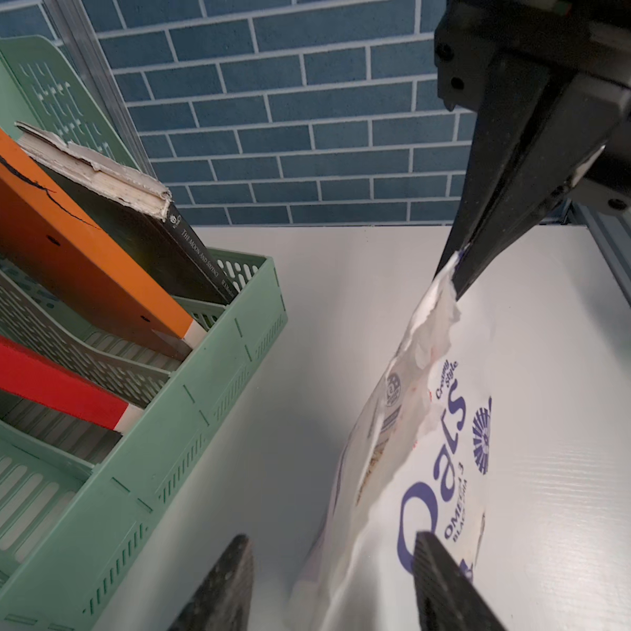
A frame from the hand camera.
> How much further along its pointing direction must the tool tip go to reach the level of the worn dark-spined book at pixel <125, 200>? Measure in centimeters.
19.3
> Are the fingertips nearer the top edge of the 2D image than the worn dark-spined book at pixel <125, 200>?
no
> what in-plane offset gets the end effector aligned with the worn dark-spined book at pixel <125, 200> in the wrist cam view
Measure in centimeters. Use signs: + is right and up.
(-14.2, 5.7)
